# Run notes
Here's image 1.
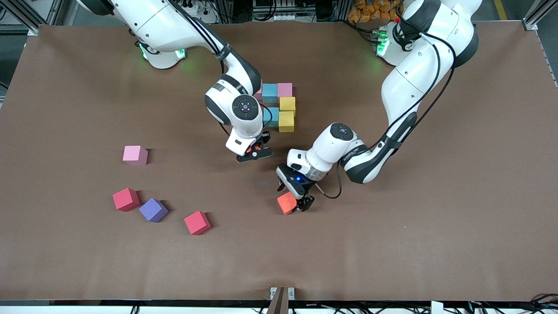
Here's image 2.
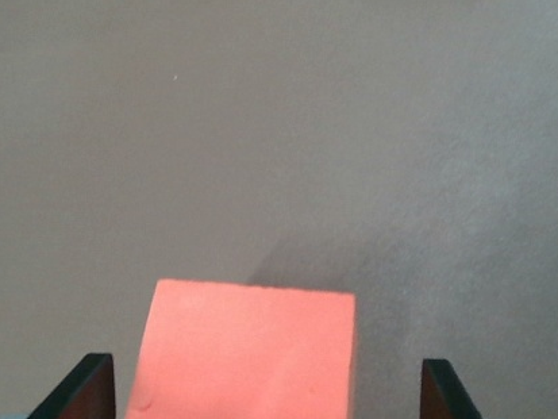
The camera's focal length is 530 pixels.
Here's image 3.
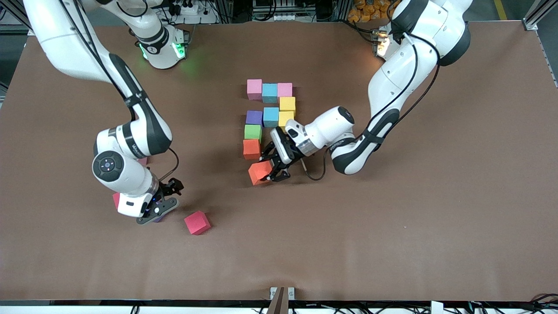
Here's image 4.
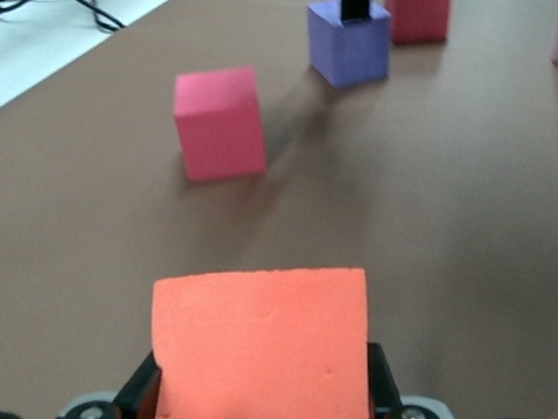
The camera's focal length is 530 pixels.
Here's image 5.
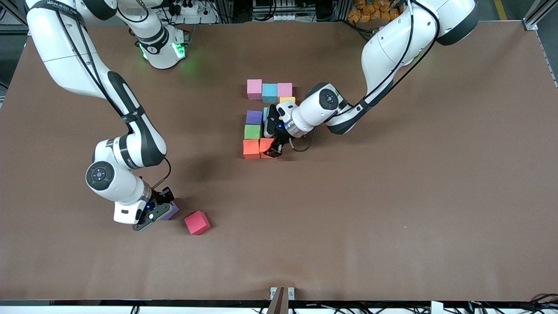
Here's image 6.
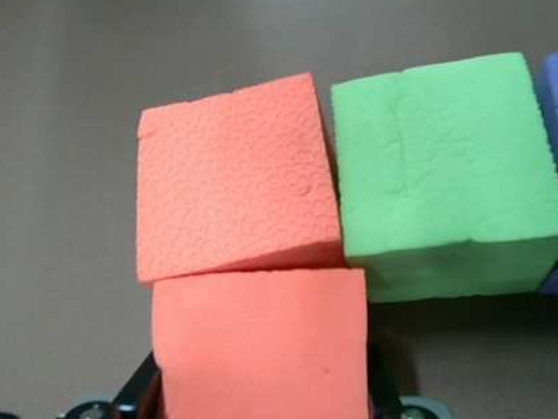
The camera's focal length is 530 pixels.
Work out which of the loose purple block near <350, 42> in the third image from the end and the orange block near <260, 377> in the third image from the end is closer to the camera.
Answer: The orange block is closer.
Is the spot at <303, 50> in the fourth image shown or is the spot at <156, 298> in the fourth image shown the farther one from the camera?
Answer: I'd go with the spot at <303, 50> in the fourth image shown.
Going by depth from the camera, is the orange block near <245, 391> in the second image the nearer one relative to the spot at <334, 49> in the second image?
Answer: Yes
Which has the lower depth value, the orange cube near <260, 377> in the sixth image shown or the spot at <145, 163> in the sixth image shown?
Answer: The orange cube near <260, 377> in the sixth image shown is in front.
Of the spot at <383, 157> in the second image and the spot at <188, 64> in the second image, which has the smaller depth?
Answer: Should be the spot at <383, 157> in the second image.
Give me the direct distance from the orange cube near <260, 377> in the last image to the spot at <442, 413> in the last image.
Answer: Just about 0.067 m.
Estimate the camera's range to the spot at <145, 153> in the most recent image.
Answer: 0.167 m.
